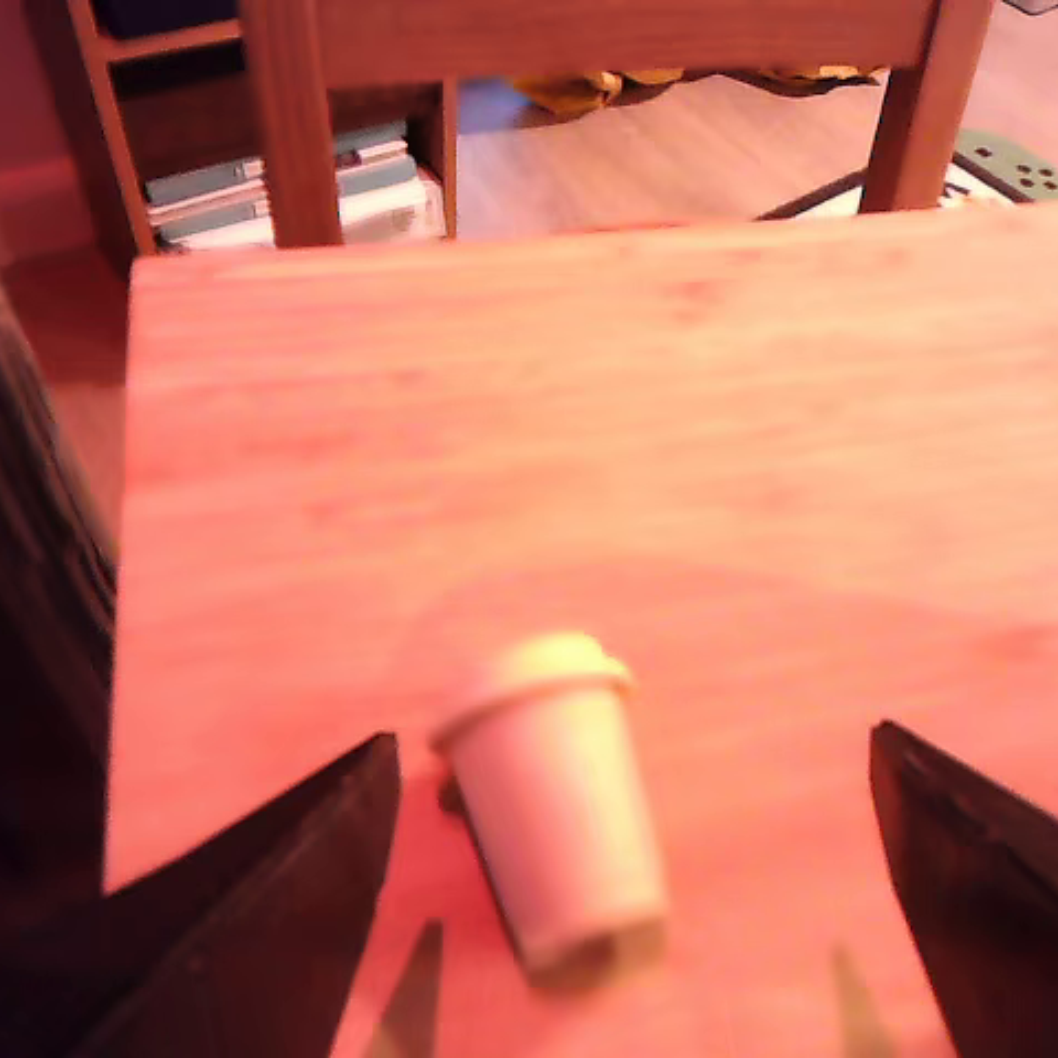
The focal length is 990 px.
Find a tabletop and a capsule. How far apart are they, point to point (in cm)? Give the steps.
Tabletop: pixel (807, 466), depth ≈ 24.4 cm
Capsule: pixel (552, 799), depth ≈ 15.2 cm
Gap in the image plane ≈ 8.2 cm
Depth gap = 24.4 - 15.2 = 9.2 cm
Total distance = √(gap in the image plane² + depth gap²) = √(8.2² + 9.2²) = 12.3 cm
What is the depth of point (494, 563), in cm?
21.5
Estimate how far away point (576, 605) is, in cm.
21.1
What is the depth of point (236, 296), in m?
0.260
